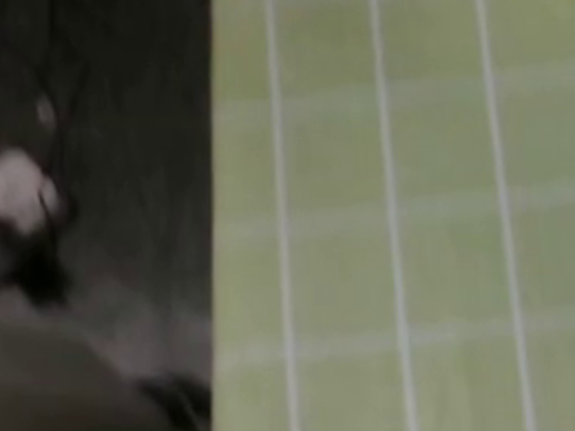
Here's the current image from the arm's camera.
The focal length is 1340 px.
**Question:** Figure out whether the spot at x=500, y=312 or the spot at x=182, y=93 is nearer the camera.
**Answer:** the spot at x=500, y=312

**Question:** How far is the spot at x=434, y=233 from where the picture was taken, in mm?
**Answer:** approx. 482 millimetres

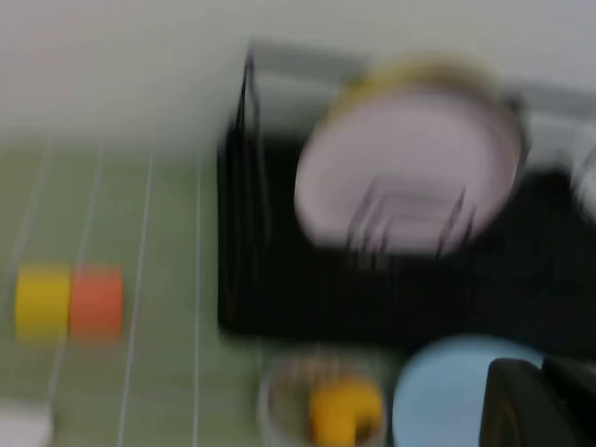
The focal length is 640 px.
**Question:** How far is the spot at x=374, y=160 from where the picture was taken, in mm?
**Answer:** approx. 544 millimetres

